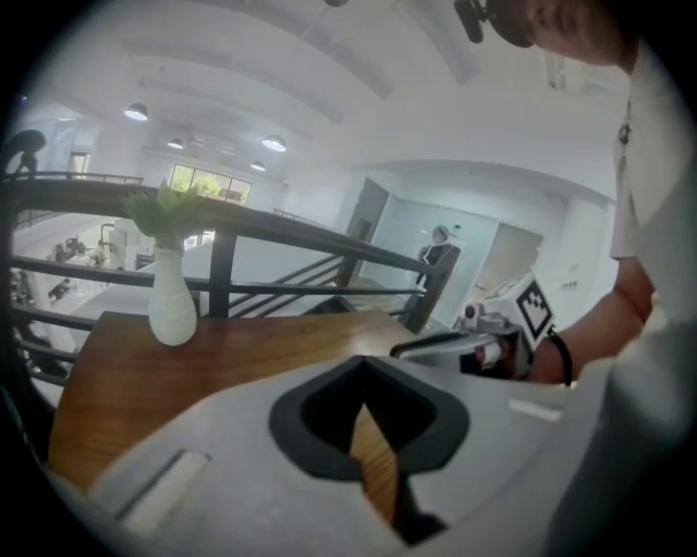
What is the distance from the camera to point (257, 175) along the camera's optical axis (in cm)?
500.8

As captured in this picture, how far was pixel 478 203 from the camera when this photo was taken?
2.843 metres

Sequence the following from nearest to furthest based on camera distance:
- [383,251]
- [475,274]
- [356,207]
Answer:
[383,251] < [475,274] < [356,207]

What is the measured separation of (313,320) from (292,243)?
26.8cm

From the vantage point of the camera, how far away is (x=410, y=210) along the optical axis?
4022mm

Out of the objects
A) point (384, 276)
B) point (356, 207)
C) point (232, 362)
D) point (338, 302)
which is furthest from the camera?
point (384, 276)

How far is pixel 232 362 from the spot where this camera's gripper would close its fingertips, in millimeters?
333

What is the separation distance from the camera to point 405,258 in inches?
37.02

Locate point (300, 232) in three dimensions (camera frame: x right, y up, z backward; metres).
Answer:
(-0.177, 0.137, -0.491)

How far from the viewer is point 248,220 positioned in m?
0.376

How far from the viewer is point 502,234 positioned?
2567 mm

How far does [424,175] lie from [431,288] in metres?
3.530

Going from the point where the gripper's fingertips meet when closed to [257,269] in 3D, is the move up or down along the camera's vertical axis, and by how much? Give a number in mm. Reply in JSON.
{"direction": "up", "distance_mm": 130}

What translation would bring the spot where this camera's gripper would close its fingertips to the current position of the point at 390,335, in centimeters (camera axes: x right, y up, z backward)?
(13.0, -19.2, -53.1)

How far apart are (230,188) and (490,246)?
8019 millimetres

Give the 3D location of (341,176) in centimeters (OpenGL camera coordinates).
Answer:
(-34.1, 223.8, -337.3)

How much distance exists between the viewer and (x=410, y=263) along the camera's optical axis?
0.999m

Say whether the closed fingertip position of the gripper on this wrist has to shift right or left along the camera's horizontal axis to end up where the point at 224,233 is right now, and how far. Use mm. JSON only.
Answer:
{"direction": "left", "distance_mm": 351}

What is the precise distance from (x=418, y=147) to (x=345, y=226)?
2212 mm

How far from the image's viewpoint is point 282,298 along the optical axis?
2.156 meters

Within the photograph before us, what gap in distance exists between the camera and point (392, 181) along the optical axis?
3852mm

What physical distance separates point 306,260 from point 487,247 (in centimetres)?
339.2

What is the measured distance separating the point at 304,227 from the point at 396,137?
256.3 centimetres

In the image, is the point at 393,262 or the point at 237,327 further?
the point at 393,262

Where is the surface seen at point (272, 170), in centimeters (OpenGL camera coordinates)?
(-304.9, 385.4, -500.8)

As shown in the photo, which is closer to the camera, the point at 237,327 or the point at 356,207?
the point at 237,327

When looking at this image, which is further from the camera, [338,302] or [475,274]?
[475,274]
